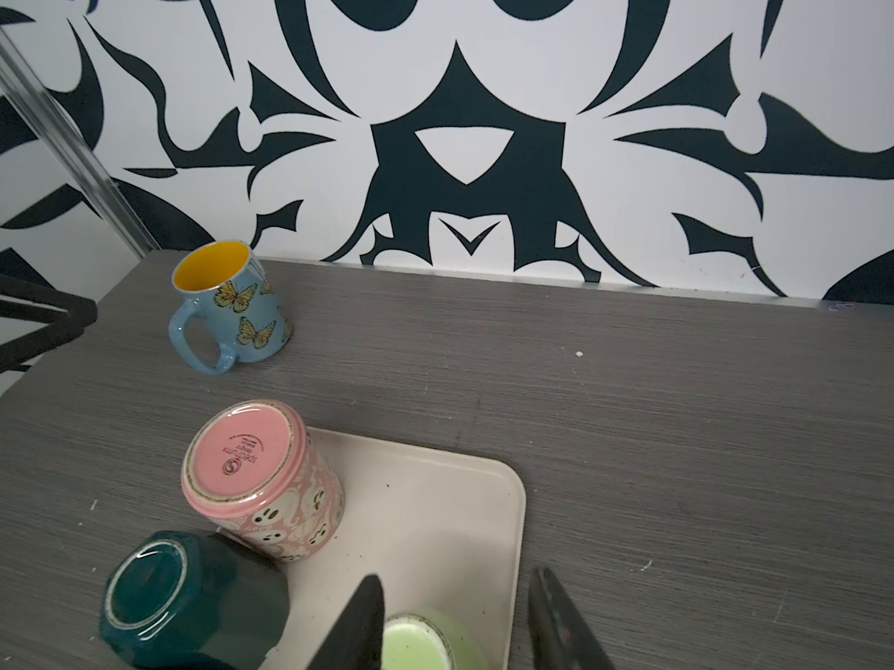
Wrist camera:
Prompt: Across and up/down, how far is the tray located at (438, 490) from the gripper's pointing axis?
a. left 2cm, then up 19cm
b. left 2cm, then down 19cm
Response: b

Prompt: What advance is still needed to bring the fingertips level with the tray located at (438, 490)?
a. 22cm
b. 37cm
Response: a

